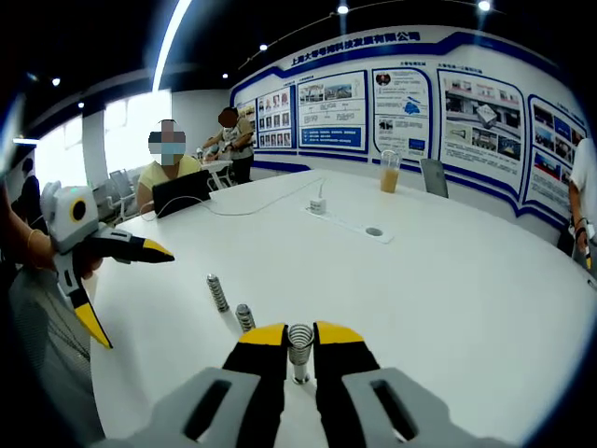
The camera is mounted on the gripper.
So how far away from us is the spot at <205, 303> in this picture?
A. 0.243 metres
B. 0.122 metres
=> A
Camera distance of the spot at <194, 252>?
A. 0.592 metres
B. 0.363 metres
=> B
Can you tell how far the spot at <219, 172> is from the camera?
A. 1.249 metres
B. 2.111 metres
C. 0.739 metres
=> B
Assess if the spot at <354, 229> is at a larger distance from the camera than the spot at <386, 306>.
A. No
B. Yes
=> B
In this picture, how far from the camera is the spot at <396, 217>?
A. 0.255 metres
B. 0.363 metres
C. 0.516 metres
D. 0.733 metres
=> C
Report the depth value at the spot at <337, 133>.
A. 1.288 metres
B. 2.283 metres
=> B
